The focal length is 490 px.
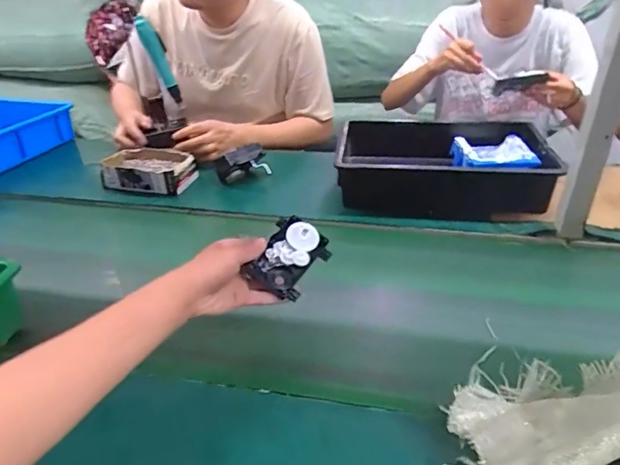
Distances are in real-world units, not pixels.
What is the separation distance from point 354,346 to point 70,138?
1.08m

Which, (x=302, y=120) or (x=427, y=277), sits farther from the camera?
(x=302, y=120)

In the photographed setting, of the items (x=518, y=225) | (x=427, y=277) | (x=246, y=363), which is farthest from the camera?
(x=518, y=225)

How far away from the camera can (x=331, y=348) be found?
0.63 meters

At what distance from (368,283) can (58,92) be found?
1.92m

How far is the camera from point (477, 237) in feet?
2.71

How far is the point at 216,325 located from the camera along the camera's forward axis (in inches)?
26.23

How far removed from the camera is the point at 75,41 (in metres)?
1.77

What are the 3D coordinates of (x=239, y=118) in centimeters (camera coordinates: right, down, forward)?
(-19.3, -31.4, 134.5)

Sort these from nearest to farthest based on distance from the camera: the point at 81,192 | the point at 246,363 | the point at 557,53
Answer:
the point at 246,363 → the point at 81,192 → the point at 557,53

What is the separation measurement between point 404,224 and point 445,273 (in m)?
0.15

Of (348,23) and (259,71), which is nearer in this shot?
(259,71)

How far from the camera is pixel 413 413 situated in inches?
20.42

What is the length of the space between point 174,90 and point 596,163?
3.158 ft

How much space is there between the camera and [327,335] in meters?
0.65

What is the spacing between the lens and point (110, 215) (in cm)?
100.0

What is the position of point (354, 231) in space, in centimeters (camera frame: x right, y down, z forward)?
(7.9, -0.2, 86.0)

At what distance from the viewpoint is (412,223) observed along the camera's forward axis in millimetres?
875

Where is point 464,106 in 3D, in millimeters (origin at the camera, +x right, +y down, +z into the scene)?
(447, -365, 1412)

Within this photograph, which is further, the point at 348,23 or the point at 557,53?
the point at 348,23

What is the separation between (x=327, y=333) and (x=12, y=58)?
6.647ft

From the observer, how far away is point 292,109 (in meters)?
1.32

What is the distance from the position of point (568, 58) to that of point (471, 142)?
1.489 ft
